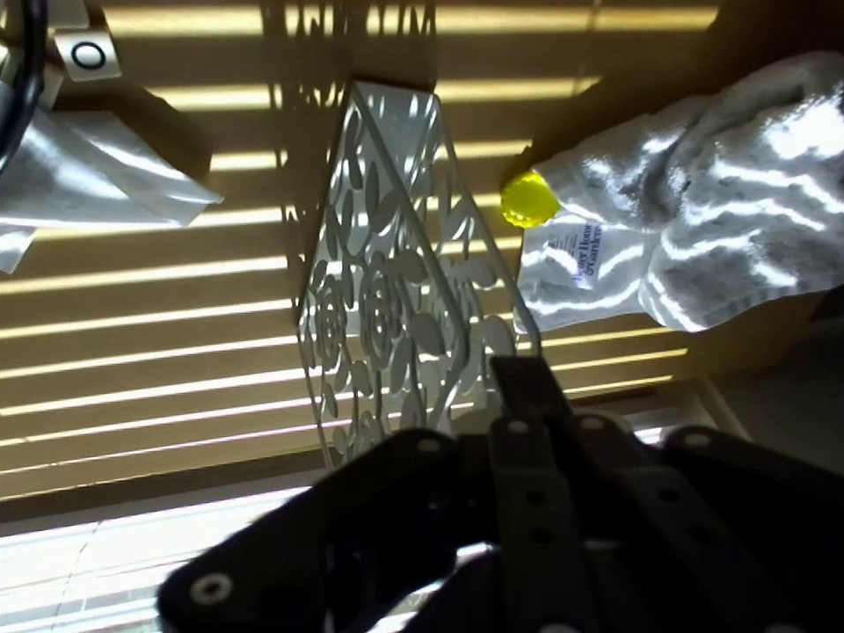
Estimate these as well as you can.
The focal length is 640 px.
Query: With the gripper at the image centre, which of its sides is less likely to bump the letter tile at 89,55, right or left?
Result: Right
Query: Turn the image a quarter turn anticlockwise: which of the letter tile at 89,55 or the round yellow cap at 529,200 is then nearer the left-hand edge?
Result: The letter tile
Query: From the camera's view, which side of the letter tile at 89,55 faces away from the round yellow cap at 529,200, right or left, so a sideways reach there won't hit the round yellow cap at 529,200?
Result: Left
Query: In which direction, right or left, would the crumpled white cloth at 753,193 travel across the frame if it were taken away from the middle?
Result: Right
